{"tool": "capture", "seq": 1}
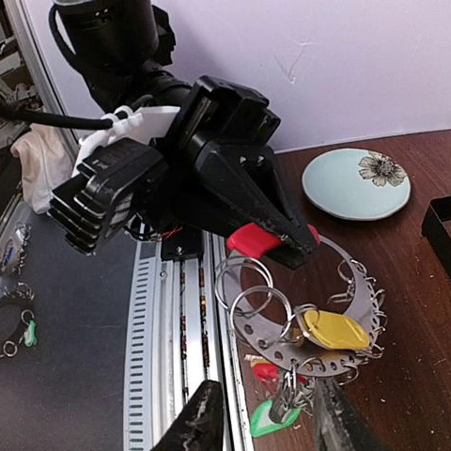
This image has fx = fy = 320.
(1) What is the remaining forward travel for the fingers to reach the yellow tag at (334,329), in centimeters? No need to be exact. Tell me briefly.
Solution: About 4 centimetres, forward only.
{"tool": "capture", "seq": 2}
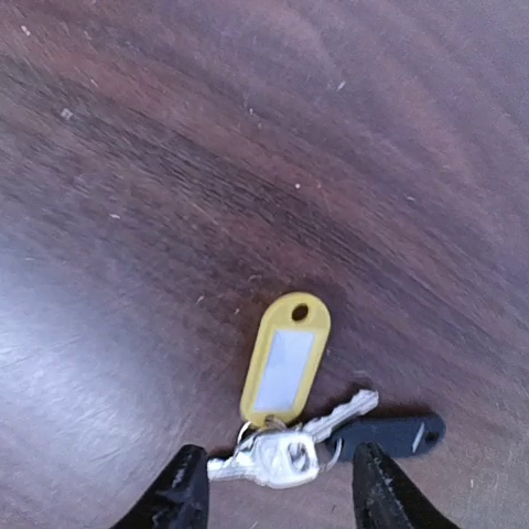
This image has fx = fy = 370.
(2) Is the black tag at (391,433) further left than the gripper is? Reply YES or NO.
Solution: NO
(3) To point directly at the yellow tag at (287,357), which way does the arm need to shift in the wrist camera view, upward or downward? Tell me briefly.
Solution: Needs to go up.
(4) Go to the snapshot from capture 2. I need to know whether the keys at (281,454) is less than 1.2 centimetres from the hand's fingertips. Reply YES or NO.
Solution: NO
